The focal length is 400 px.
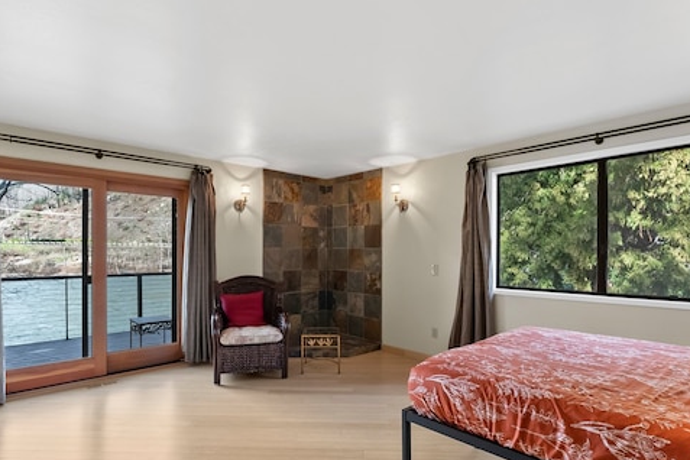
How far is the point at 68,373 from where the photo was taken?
3.67m

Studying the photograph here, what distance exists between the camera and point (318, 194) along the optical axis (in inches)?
231

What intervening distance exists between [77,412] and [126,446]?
34.1 inches

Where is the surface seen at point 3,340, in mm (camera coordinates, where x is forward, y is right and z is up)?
(3213, -2894, -939)

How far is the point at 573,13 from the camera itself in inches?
75.8

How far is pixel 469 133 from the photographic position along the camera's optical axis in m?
3.80

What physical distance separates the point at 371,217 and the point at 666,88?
326 cm

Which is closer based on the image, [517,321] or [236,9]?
[236,9]

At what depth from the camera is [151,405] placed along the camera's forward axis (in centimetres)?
321

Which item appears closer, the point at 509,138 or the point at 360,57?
the point at 360,57

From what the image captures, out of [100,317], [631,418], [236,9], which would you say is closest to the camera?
[631,418]

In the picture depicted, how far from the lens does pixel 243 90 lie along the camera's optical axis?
8.97ft

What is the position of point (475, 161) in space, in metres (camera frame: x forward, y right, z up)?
(4.26, 1.36, 0.71)

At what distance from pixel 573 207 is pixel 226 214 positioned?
149 inches

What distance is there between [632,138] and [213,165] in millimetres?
4172

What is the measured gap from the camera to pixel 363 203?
5.50 metres

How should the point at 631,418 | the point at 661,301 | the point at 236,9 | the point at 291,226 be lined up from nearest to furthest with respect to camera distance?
the point at 631,418, the point at 236,9, the point at 661,301, the point at 291,226

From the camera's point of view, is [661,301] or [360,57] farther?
[661,301]

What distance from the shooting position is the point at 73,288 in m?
3.86

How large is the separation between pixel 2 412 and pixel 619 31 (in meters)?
4.89

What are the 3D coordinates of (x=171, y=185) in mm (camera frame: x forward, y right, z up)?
(4475, -1986, 494)

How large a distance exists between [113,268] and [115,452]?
215cm

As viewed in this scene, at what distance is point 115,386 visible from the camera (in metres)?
3.67
